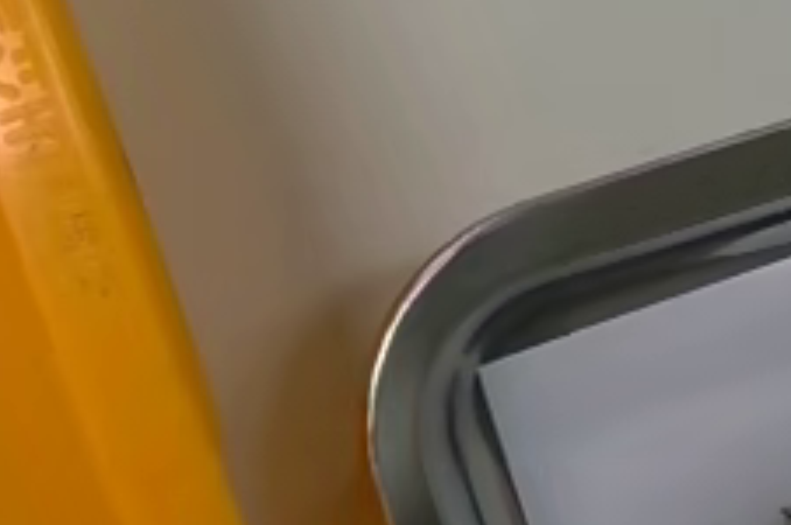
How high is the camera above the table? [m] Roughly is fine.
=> Approx. 0.26 m.
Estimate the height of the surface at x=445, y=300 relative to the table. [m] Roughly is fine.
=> Approx. 0.03 m.
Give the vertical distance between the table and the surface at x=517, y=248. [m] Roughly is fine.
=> Approx. 0.03 m.
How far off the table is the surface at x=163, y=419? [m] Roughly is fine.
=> Approx. 0.07 m.
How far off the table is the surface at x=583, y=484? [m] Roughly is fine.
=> Approx. 0.00 m.
